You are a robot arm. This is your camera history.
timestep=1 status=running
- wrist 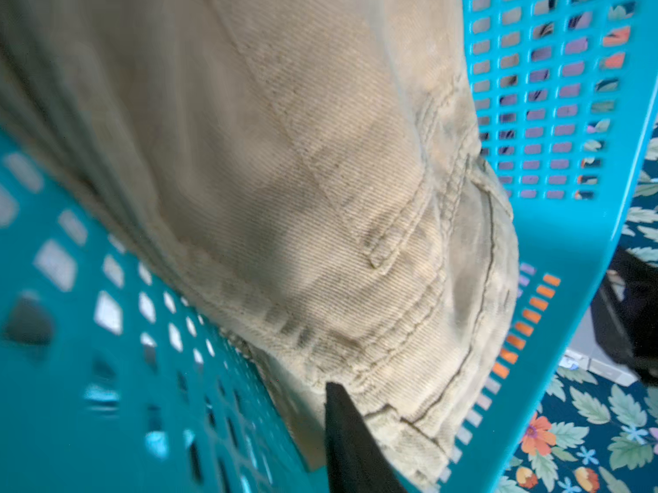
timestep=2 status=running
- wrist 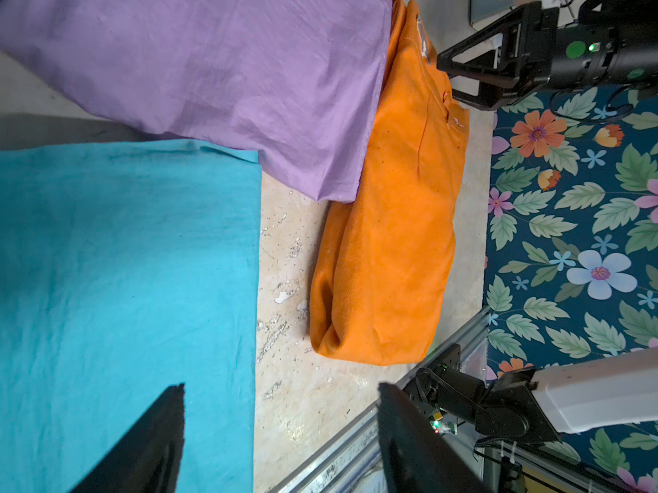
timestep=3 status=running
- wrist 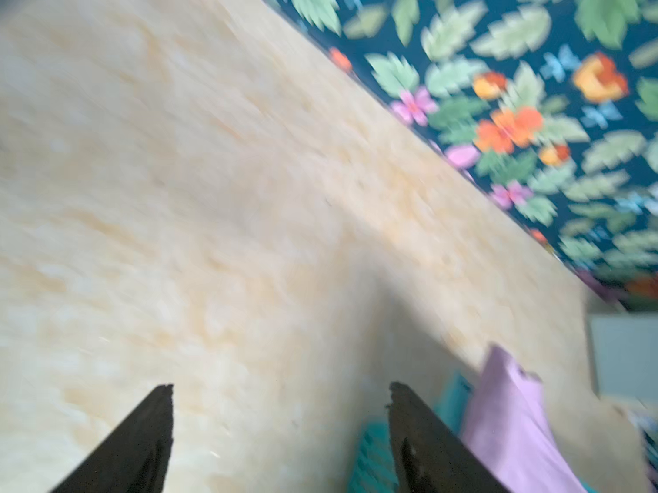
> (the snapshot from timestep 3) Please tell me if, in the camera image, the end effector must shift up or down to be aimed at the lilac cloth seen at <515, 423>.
Down
